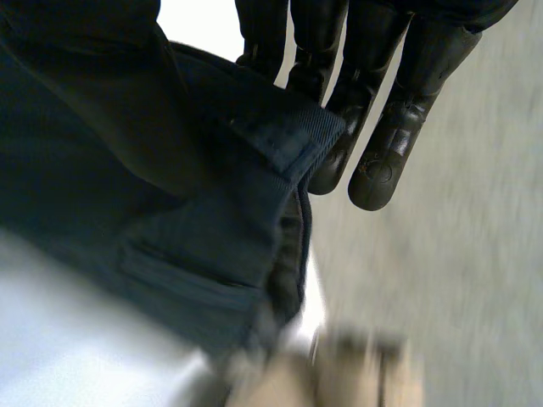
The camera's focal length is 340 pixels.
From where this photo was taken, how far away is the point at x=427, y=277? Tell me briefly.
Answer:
I'd say 570 mm.
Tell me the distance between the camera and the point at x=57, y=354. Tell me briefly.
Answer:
194 mm or so.
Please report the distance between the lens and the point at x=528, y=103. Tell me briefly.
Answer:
500 mm from the camera.
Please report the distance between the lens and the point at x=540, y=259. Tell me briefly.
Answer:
Close to 503 mm.
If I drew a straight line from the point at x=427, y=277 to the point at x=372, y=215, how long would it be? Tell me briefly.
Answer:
Around 138 mm, point to point.
